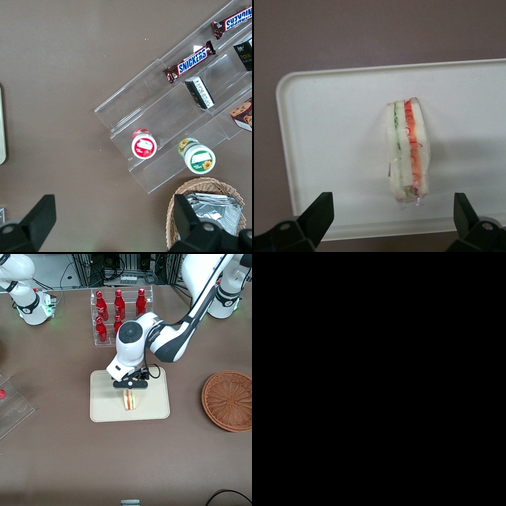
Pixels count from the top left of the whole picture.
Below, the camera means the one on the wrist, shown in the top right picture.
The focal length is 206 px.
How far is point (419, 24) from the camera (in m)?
0.304
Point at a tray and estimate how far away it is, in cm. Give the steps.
Location: (335, 106)
Edge pixels: (402, 65), (413, 233)
Apparent span = sqrt((413 - 402)**2 + (233 - 65)**2) = 168 px
Physical span ~ 27.2 cm
Depth = focal length * physical span / apparent span = 206 * 27.2 / 168 = 33.4 cm
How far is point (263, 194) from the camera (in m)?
0.329
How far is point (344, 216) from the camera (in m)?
0.335
